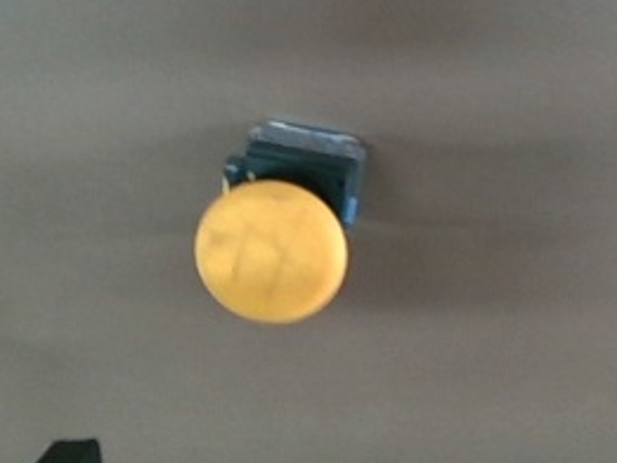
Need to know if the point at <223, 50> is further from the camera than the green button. I can't spot any green button.
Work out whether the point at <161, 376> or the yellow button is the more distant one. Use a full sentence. Seen from the camera, of the point at <161, 376> and the yellow button the further one is the point at <161, 376>.
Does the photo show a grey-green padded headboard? No
